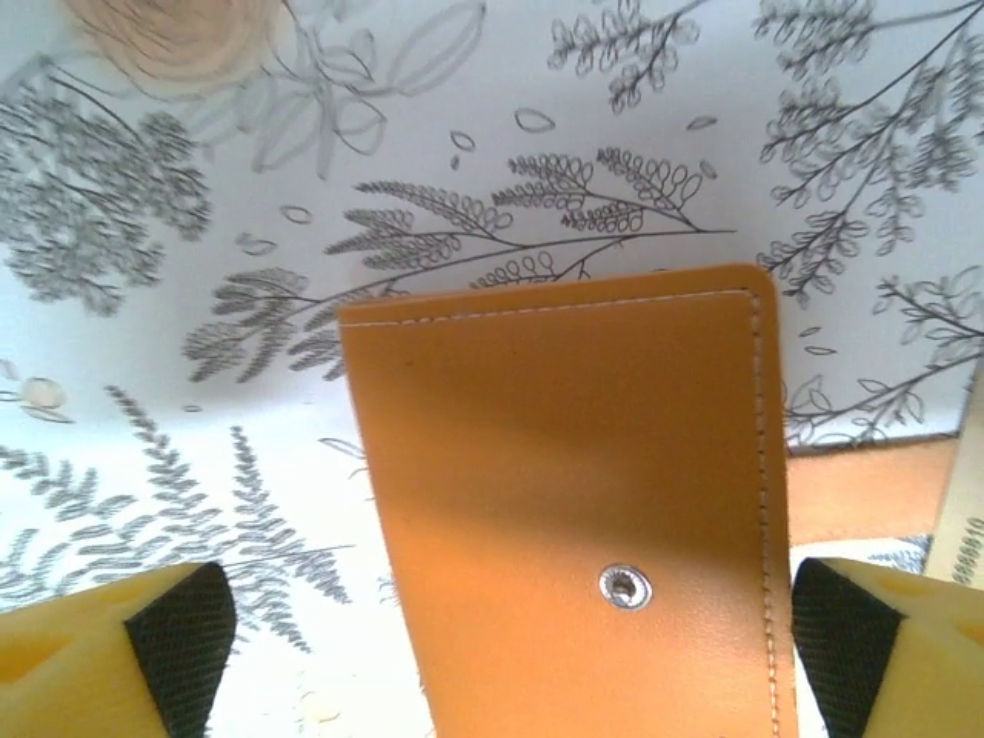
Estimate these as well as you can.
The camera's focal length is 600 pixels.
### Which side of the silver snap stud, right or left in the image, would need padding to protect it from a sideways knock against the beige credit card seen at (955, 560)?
right

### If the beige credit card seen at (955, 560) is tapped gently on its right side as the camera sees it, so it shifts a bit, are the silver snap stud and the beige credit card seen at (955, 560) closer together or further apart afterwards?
closer together

